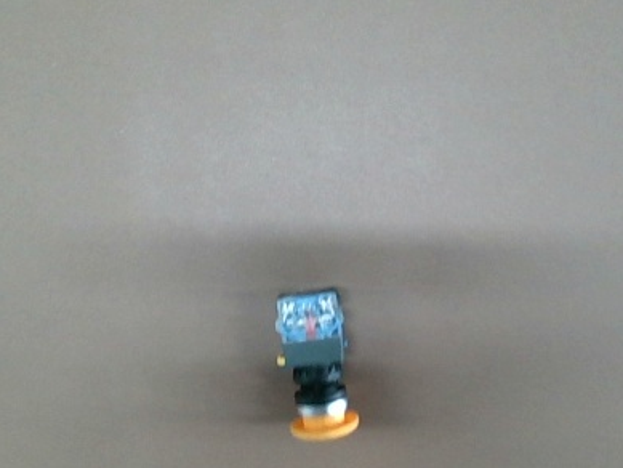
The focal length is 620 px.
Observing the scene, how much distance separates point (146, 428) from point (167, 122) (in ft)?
0.594

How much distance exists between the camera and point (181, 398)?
36.4 cm

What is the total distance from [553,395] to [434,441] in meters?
0.074

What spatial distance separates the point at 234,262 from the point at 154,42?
0.428 feet

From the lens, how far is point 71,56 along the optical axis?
35.4cm

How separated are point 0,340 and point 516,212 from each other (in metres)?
0.311

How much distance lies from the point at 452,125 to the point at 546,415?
0.177 metres

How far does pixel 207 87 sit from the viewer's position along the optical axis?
352 millimetres

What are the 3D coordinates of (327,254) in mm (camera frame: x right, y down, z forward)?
(9, 12, 356)

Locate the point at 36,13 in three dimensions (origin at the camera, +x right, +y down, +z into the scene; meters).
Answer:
(-0.155, -0.123, 0.353)

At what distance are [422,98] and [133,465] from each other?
0.275 metres

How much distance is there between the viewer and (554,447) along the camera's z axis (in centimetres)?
35.8

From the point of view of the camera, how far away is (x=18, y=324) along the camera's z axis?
0.365 meters

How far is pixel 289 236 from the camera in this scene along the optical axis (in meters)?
0.357

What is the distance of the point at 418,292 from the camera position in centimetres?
35.6

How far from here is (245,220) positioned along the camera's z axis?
357mm

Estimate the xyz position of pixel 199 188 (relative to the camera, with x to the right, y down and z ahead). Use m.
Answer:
(-0.064, -0.026, 0.356)

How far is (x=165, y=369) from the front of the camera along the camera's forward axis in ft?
1.193
